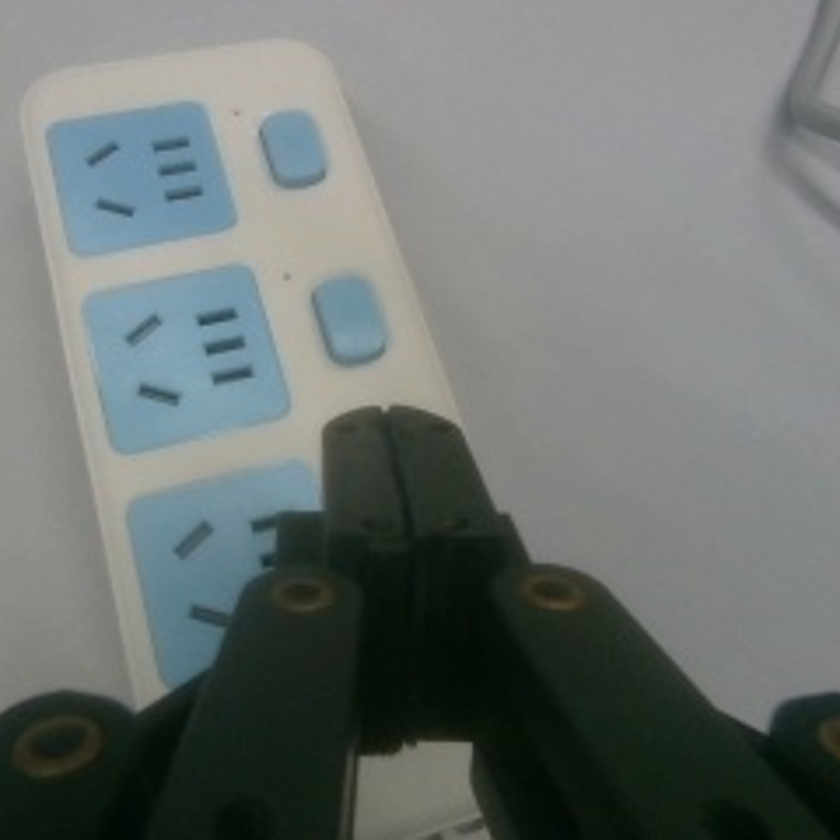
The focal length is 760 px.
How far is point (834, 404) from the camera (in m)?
0.190
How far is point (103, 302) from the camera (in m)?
0.146
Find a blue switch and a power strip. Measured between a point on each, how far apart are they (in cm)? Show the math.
Blue switch: at (348, 306), depth ≈ 15.0 cm
Power strip: at (243, 327), depth ≈ 14.8 cm
Offset in the image plane ≈ 2.1 cm
Depth offset = 15.0 - 14.8 = 0.2 cm
Total distance = sqrt(offset in the image plane^2 + depth offset^2) = sqrt(2.1^2 + 0.2^2) = 2.1 cm
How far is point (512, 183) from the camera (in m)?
0.201
